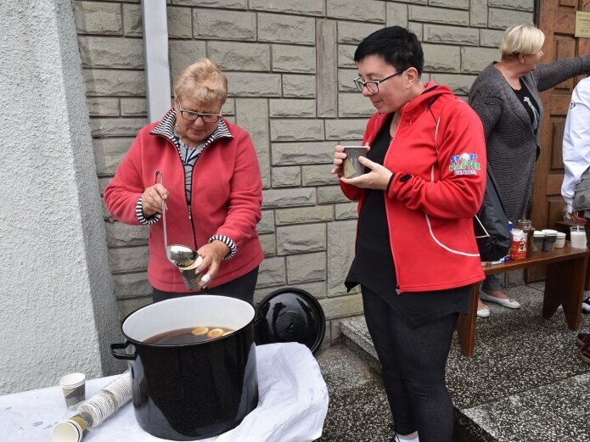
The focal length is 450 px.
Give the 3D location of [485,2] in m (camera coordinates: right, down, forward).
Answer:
(1.39, -1.60, 3.31)

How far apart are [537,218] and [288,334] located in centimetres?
244

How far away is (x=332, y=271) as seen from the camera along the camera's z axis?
123 inches

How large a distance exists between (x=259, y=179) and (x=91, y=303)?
867 millimetres

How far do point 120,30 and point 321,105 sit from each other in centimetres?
124

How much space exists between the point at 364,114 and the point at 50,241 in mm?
2085

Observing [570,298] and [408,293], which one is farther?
[570,298]

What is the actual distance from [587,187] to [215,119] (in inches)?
76.0

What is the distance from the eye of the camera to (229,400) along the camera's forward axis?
3.65 feet

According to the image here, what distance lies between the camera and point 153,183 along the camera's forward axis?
5.72 ft

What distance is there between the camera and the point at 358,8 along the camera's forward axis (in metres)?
2.92

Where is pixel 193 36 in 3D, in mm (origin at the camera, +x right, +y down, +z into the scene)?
(-571, -1038, 2552)

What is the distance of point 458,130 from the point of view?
148cm

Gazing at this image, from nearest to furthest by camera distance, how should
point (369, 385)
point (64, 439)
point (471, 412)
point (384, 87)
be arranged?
point (64, 439), point (384, 87), point (471, 412), point (369, 385)

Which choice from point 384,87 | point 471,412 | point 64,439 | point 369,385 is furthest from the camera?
point 369,385

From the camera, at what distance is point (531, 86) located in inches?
122

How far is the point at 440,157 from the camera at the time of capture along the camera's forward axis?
5.00 ft

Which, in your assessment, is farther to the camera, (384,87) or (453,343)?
(453,343)

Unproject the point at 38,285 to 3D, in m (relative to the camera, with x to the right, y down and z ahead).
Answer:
(-1.00, 0.25, 1.78)

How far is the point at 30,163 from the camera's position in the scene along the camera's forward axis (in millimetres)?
1694

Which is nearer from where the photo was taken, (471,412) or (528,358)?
(471,412)

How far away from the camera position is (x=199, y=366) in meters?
1.06

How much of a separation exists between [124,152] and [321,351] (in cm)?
181
